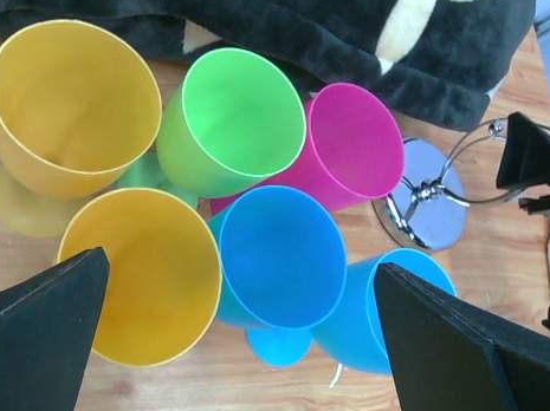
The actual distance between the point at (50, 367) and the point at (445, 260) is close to 54.6 centimeters.
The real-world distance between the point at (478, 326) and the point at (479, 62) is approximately 39.4 centimeters.
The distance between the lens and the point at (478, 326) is 9.2 centimeters.
